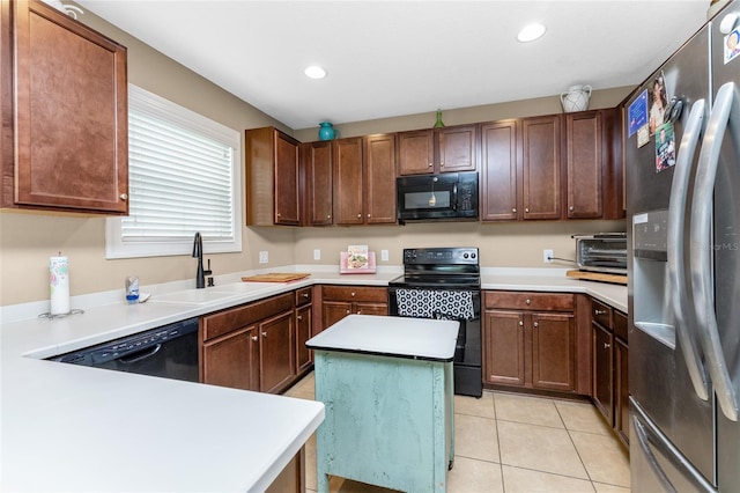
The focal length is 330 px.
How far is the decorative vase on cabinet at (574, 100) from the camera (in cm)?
274.6
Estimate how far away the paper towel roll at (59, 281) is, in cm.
160.0
